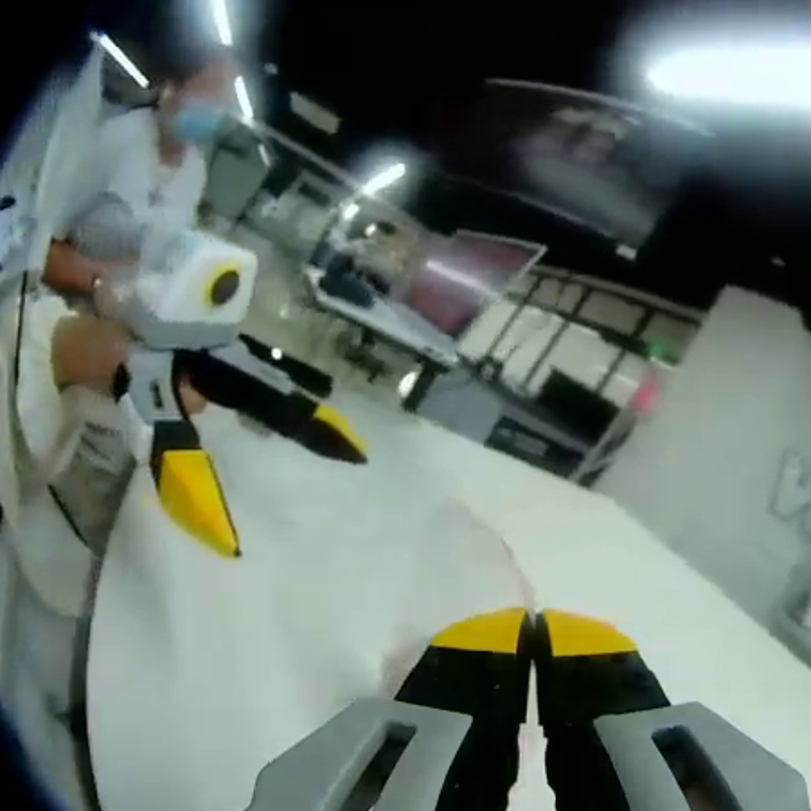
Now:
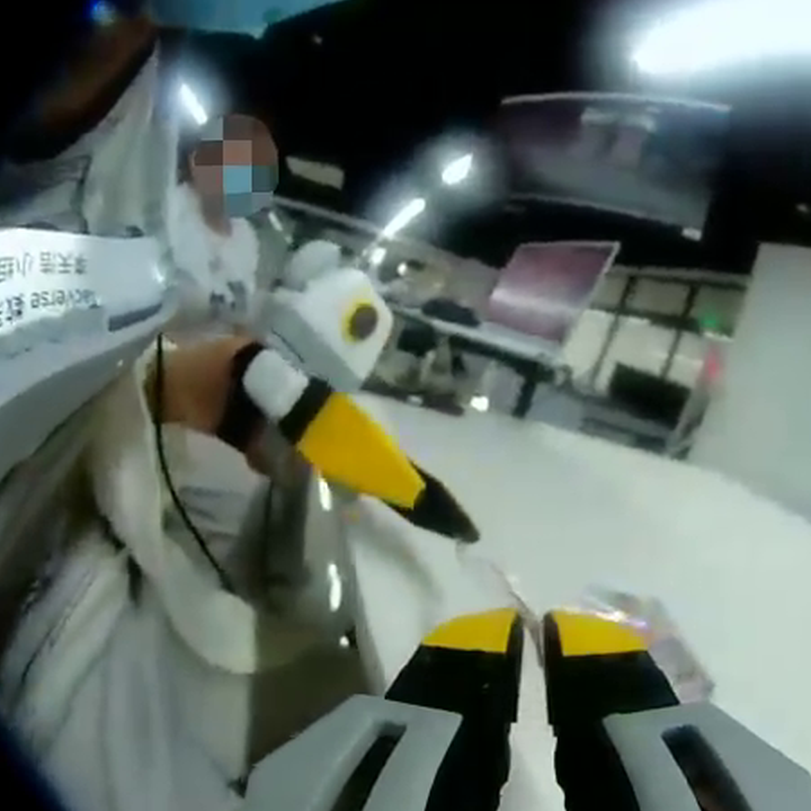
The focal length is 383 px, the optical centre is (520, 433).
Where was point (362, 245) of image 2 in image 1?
[340, 197]
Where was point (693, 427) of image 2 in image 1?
[614, 446]
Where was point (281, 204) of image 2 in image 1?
[274, 138]
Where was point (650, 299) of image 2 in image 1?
[599, 312]
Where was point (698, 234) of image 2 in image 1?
[633, 253]
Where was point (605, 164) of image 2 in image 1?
[564, 164]
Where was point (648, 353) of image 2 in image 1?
[589, 365]
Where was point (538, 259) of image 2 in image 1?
[467, 248]
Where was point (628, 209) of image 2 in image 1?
[567, 214]
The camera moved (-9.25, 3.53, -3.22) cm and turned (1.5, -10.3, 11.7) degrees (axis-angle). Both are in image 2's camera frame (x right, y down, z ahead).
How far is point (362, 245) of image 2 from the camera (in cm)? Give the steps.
Match in image 1: (340, 197)
Lens distortion: too large to triangulate
Estimated depth ~ 392.1 cm
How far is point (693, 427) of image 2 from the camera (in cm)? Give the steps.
Match in image 1: (614, 446)
Lens distortion: too large to triangulate
Estimated depth ~ 269.5 cm
